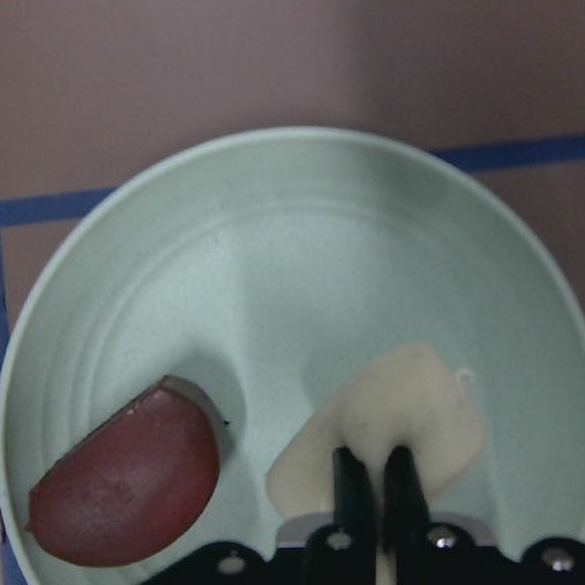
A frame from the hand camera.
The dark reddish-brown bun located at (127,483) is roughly 4.1 centimeters across.
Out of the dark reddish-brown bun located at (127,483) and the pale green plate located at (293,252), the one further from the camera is the pale green plate.
